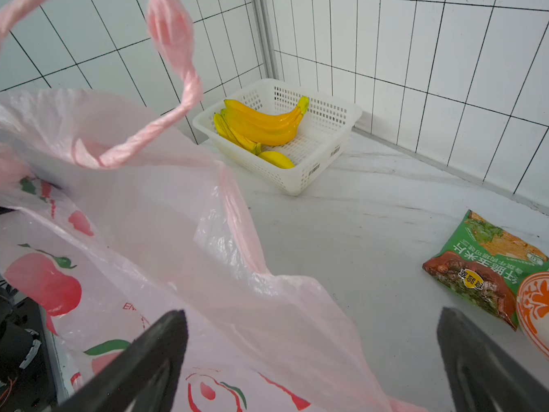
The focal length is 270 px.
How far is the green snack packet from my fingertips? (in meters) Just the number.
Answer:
0.420
